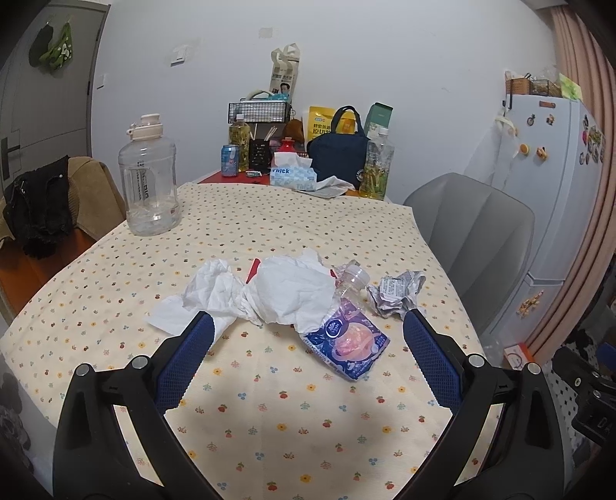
depth offset point x=253, y=164 relative to point x=417, y=252 - 49.0 cm.
depth to point x=328, y=91 - 92.2 cm.
depth difference (point x=220, y=64 farther than point x=186, y=378) - 77.6 cm.
point x=441, y=364 depth estimate - 6.9 cm.
camera-to-point x=472, y=208 distance - 61.9 cm.
point x=441, y=364 to point x=328, y=91 dist - 114.0 cm.
point x=253, y=164 to point x=220, y=64 dist - 59.8 cm.
